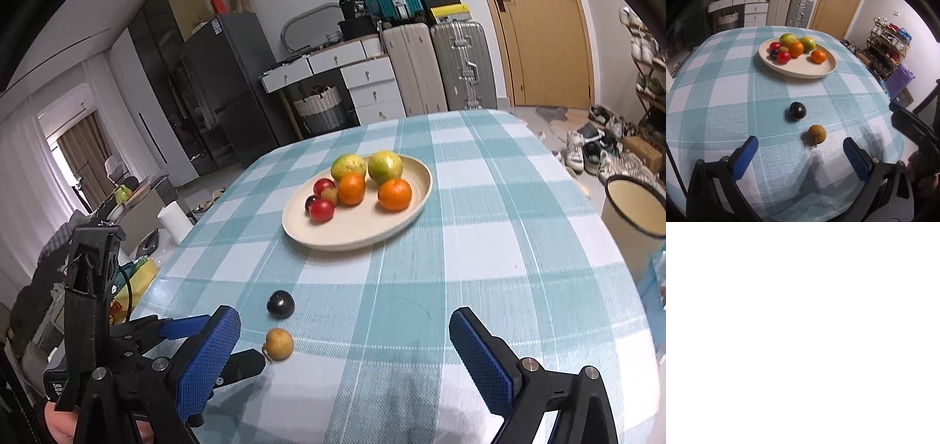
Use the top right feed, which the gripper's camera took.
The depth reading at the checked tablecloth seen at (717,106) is 160mm.
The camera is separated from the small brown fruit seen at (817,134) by 155mm.
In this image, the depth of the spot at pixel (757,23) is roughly 1268mm.
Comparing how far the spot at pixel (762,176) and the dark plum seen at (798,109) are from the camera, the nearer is the spot at pixel (762,176).
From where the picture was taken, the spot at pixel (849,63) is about 380mm away.
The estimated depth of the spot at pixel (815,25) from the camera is 1994mm.
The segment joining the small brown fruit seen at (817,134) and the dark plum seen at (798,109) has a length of 50mm.
